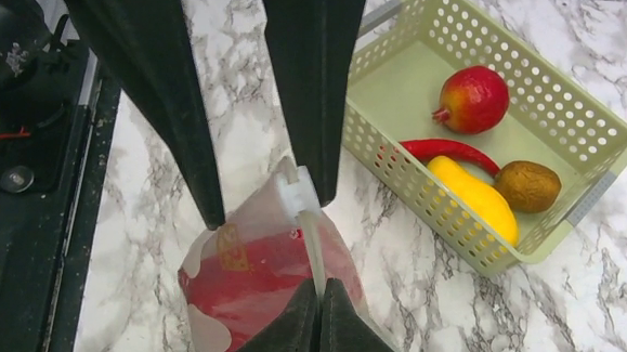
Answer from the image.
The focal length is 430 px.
Compute the distance between the fingertips and the yellow fruit at (486, 203).
1: 11.8 inches 2: 6.3 inches

1

How much space is there between your fingertips and the brown kiwi at (530, 186)?
1: 7.2 inches 2: 14.0 inches

2

For alignment with the red fruit at (474, 98), what lateral step should the arm take?
1: 5.8 inches left 2: 5.8 inches right

2

To center the gripper on the red pepper at (427, 148), go left or right?
1: left 2: right

2

